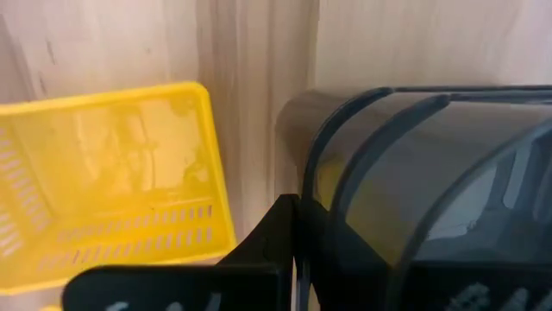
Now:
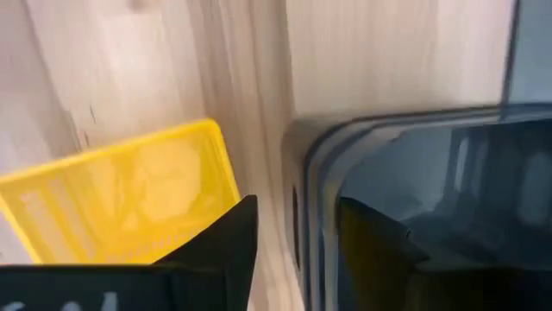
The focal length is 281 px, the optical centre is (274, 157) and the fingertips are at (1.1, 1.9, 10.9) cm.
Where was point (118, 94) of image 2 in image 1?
[87, 33]
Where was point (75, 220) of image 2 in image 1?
[26, 183]
